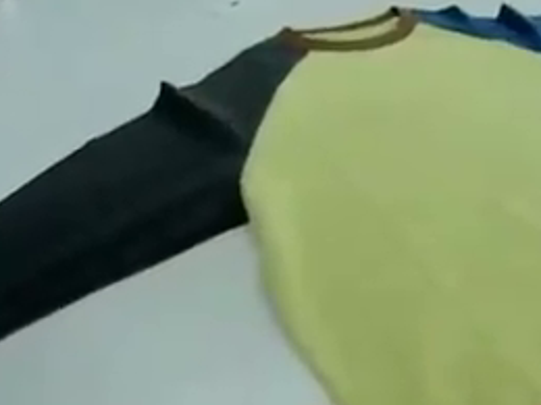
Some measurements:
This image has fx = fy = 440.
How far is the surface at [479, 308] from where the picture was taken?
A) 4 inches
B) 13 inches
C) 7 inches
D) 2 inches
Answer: C) 7 inches
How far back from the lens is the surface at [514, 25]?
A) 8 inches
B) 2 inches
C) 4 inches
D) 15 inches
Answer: D) 15 inches
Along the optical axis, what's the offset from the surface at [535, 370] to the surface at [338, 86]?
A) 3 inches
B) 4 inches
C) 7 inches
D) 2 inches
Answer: C) 7 inches
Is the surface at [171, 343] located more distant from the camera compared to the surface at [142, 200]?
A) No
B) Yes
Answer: A) No
